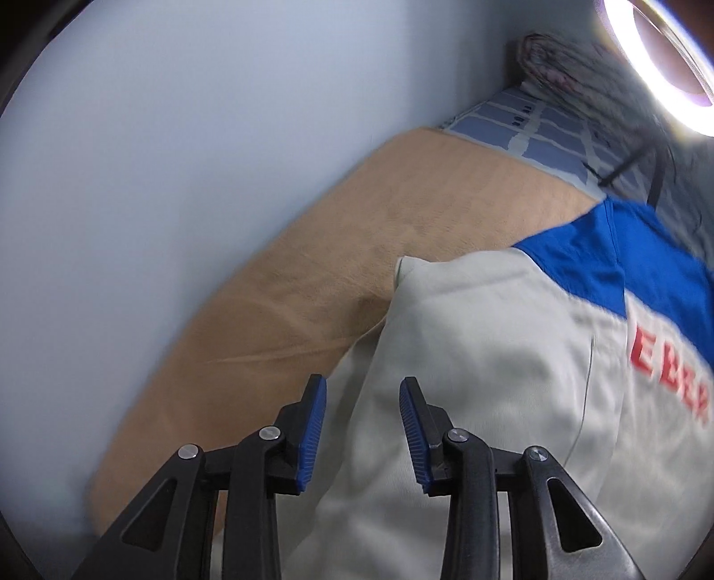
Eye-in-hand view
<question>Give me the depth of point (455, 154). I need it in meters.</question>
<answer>Depth: 0.310 meters.</answer>
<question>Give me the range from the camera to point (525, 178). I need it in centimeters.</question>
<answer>Its depth is about 27.9 centimeters.</answer>
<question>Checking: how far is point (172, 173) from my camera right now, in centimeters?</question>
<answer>It's about 15.3 centimeters away.</answer>
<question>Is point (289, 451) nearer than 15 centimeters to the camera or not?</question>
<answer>Yes</answer>
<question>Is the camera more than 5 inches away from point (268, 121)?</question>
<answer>Yes</answer>
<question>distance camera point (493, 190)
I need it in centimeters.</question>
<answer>26.6 centimeters.</answer>
